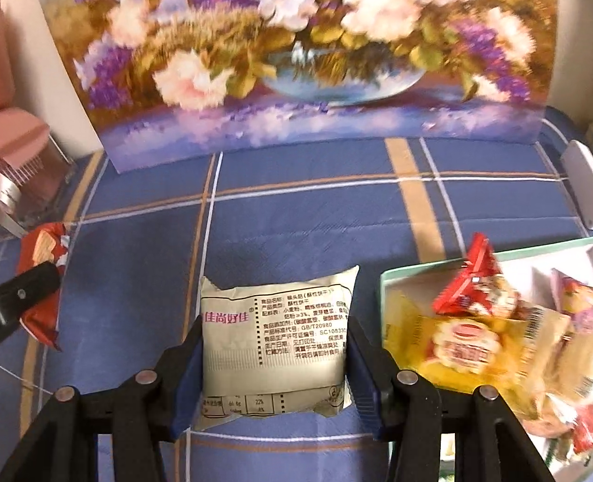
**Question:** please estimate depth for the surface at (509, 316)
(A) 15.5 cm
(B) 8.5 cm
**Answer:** A

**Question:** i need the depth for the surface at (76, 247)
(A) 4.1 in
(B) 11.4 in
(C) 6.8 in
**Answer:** B

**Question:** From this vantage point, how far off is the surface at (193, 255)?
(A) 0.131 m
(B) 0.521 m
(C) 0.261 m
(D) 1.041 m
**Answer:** C

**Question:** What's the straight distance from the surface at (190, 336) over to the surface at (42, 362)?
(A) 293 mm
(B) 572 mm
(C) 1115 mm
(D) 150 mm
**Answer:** A

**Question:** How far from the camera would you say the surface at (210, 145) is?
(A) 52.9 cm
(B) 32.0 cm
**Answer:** B

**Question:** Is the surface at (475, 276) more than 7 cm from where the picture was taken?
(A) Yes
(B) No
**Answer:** A

